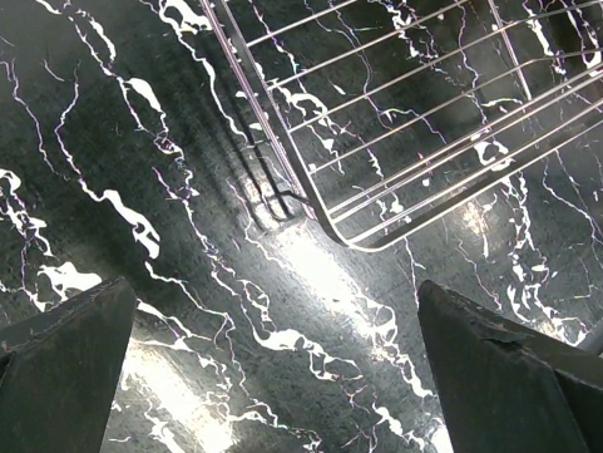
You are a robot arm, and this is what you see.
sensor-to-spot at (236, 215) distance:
33.0 cm.
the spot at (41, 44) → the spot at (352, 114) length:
20.7 cm.
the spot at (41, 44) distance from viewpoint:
29.1 cm.
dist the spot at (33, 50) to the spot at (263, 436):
29.2 cm.
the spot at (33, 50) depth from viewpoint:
29.0 cm.
